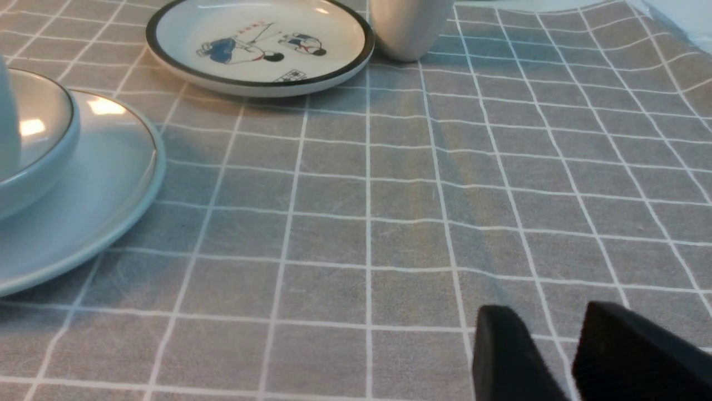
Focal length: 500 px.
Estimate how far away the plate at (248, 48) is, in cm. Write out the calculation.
Real size ~ 18.0 cm
Opposite edges: (149, 48), (373, 48)
Size in pixels = 373 - 149 = 224 px
Distance from the camera = focal length * real size / size in pixels = 500 * 18.0 / 224 = 40.2 cm
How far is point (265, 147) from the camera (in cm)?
35.4
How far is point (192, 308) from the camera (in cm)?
25.3
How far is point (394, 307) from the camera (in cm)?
26.4
